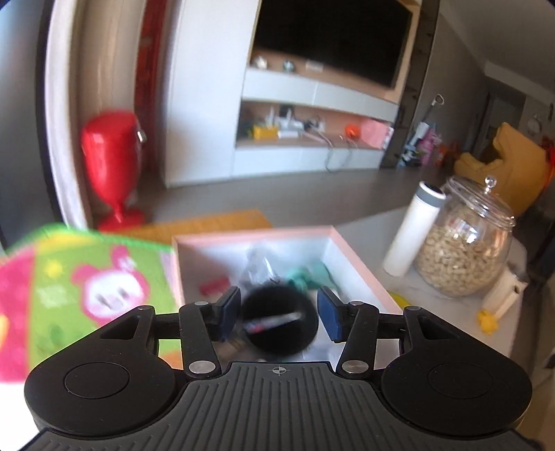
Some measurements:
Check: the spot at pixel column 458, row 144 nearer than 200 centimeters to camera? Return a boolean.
False
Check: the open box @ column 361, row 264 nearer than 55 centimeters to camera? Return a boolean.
True
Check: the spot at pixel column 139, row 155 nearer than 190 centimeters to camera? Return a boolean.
True
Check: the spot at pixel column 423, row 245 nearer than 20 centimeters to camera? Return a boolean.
False
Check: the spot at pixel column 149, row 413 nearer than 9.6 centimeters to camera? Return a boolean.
True
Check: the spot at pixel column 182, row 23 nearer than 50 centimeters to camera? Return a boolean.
False
